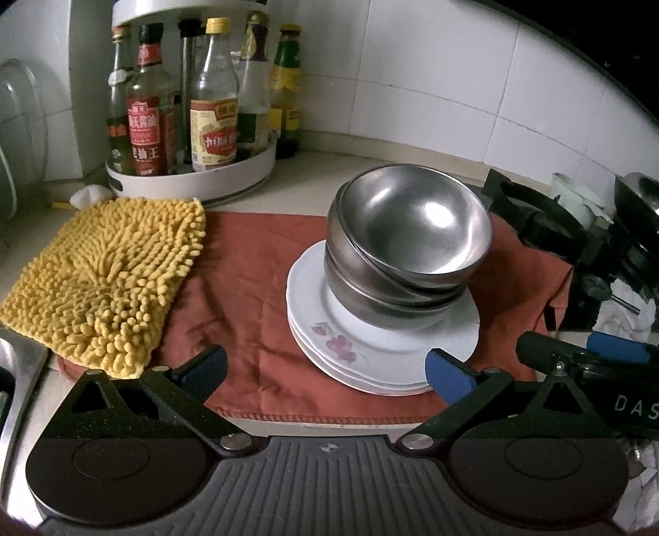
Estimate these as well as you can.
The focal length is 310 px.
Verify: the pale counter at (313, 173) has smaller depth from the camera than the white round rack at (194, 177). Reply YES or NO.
NO
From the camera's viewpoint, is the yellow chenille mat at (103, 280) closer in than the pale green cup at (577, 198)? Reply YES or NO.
YES
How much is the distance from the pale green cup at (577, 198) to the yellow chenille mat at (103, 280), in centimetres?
roughly 84.2 centimetres
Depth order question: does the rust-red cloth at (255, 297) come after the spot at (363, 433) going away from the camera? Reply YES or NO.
YES
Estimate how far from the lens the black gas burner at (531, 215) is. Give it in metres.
roughly 0.384 metres
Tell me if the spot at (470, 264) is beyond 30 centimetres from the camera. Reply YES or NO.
NO
